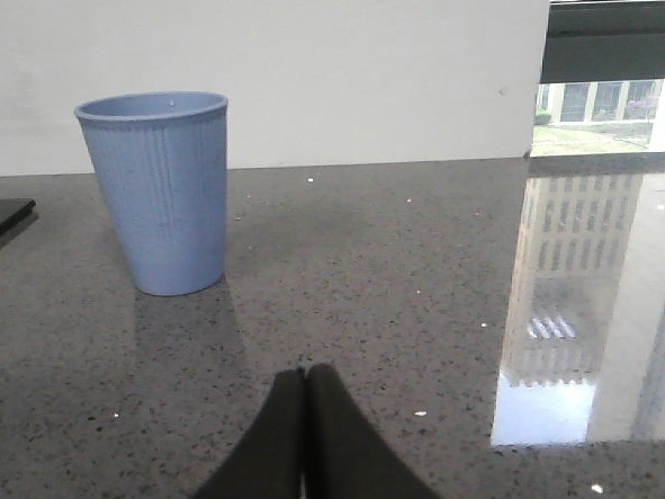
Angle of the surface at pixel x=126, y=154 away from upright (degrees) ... 8°
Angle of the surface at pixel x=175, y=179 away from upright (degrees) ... 8°
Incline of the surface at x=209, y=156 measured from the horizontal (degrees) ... 83°
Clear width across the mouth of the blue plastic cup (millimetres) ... 77 mm
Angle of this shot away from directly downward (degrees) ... 66°
